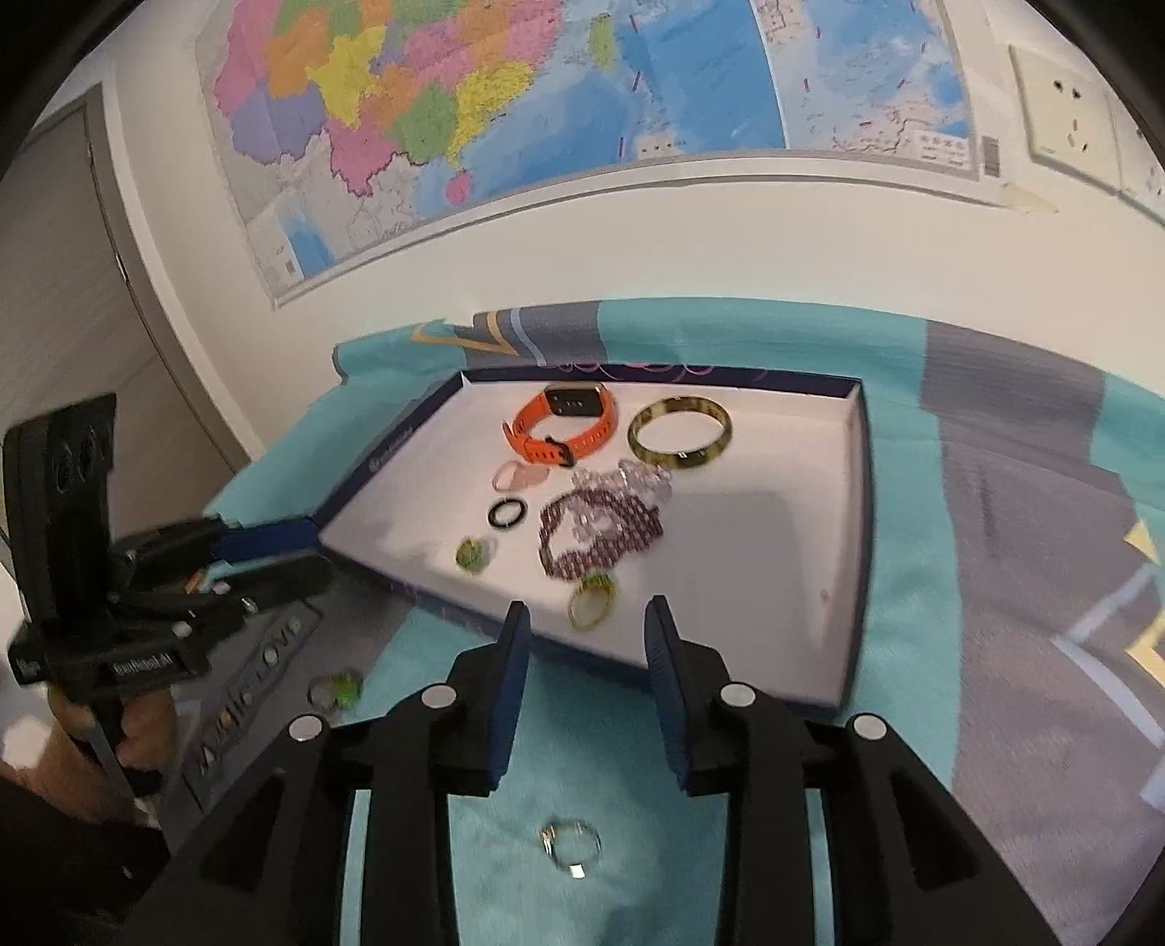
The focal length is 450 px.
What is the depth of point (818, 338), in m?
0.264
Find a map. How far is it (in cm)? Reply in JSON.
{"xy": [349, 162], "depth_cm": 33.1}
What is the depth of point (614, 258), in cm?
31.8
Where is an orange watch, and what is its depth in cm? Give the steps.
Position in the image: (568, 399)
Endpoints: (523, 459), (606, 389)
Apparent size = sqrt((606 - 523)^2 + (459 - 389)^2) = 109 px
True size: about 6.8 cm
Depth = focal length * true size / apparent size = 450 * 6.8 / 109 = 28.1 cm
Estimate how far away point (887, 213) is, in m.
0.193
